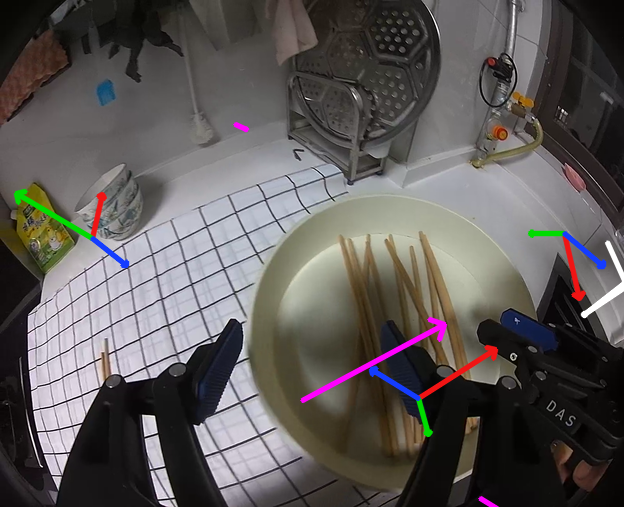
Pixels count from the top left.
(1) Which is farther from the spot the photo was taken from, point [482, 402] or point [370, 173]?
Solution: point [370, 173]
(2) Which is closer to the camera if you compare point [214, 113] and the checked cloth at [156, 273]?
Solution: the checked cloth at [156, 273]
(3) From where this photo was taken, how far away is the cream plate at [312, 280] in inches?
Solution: 9.9 inches
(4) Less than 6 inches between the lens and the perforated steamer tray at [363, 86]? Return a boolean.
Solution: false
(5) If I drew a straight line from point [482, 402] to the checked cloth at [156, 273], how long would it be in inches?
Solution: 13.9 inches
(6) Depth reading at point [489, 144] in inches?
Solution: 15.0 inches
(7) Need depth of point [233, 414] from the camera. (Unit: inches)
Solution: 7.5 inches
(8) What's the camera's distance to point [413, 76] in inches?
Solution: 8.0 inches
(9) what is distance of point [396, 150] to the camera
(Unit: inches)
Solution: 14.4 inches
